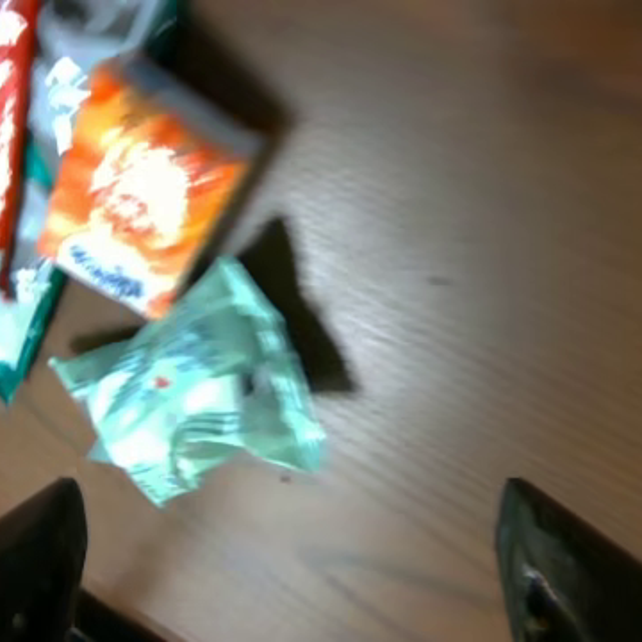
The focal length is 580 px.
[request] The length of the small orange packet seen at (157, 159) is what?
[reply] 3.0 inches
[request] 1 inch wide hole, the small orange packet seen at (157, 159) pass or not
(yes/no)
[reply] No
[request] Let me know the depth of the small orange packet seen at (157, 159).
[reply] 6.7 inches
